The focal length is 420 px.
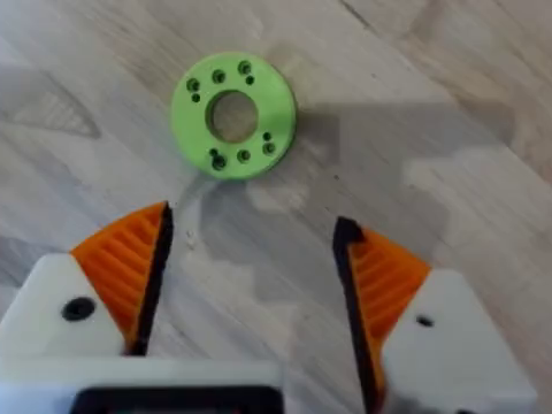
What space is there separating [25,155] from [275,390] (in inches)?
12.07

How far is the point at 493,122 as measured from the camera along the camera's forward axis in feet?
0.99

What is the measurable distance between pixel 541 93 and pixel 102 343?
1.017 feet

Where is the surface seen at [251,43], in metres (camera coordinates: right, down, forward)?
(-0.018, -0.117, 0.299)

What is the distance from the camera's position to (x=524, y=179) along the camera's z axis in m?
0.31

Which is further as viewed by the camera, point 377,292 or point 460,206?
point 460,206

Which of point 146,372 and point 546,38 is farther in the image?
point 546,38

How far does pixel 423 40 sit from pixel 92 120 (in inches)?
9.73

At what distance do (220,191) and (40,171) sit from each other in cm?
14.6

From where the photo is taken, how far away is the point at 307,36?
0.972ft

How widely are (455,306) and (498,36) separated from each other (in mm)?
217

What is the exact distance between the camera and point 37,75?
12.23 inches

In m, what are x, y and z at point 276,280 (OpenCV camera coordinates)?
(0.000, 0.057, 0.331)

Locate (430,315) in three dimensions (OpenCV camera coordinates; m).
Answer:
(0.054, 0.038, 0.152)

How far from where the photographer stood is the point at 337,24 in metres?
0.29

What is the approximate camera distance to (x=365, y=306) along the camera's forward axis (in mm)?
164

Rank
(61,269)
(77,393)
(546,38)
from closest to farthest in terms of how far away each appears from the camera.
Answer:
1. (77,393)
2. (61,269)
3. (546,38)

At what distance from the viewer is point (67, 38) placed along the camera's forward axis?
0.30m

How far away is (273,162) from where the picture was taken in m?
0.29

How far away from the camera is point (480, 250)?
0.32m

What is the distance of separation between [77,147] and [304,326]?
22.7 cm

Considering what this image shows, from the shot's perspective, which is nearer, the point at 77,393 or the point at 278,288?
the point at 77,393

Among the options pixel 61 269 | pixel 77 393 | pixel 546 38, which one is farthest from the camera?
pixel 546 38
